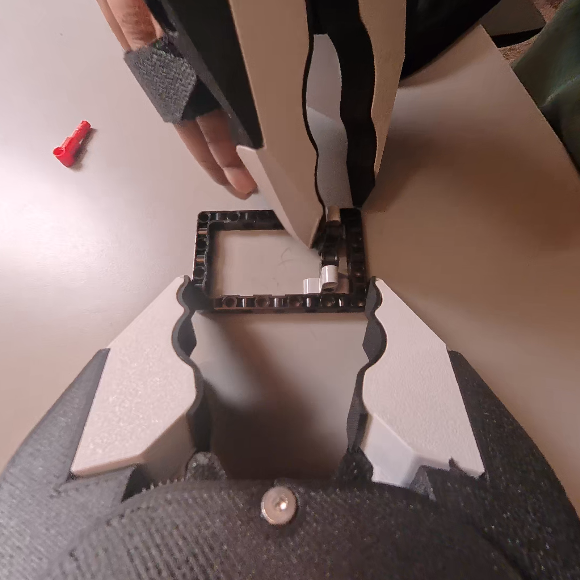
How far back from the lens is the short red plastic pin at (72, 143)? A rough figure will do.
=> The camera is 177 mm from the short red plastic pin at (72, 143).
From the camera's point of view, is the smooth beige table at (28, 240) or point (562, 442) farther away?
=> The smooth beige table at (28, 240) is the farther one.
What's the camera's distance to point (360, 291)? A rough figure will do.
=> 148 mm from the camera.
Depth reading at point (404, 108)? A rough figure will do.
=> Close to 194 mm.
Find the distance between point (183, 197) and the camera. A rough figure will do.
=> Point (183, 197) sits about 172 mm away.
What's the range from the camera to point (59, 125)? A rough figure will do.
=> That's 189 mm.
Let me know the depth of point (426, 190). A rough figure will do.
=> Maybe 174 mm.
Point (228, 245) is how far from the camera? A rough figure will do.
=> The depth is 163 mm.
